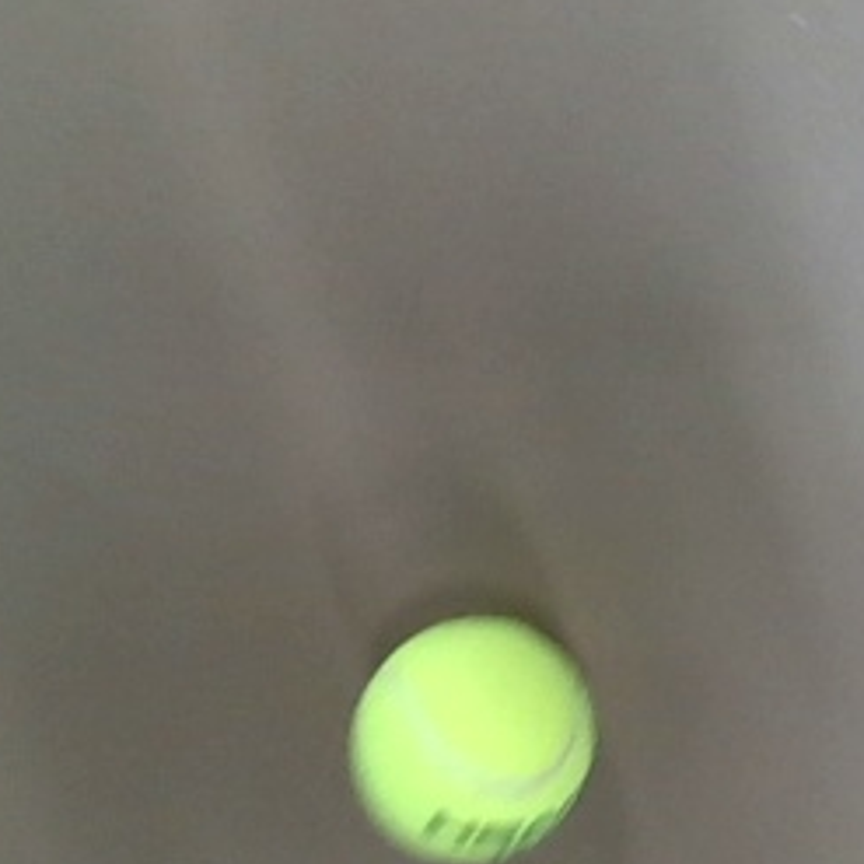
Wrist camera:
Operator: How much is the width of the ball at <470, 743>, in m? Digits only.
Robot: 0.068
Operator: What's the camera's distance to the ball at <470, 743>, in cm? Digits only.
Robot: 34.3
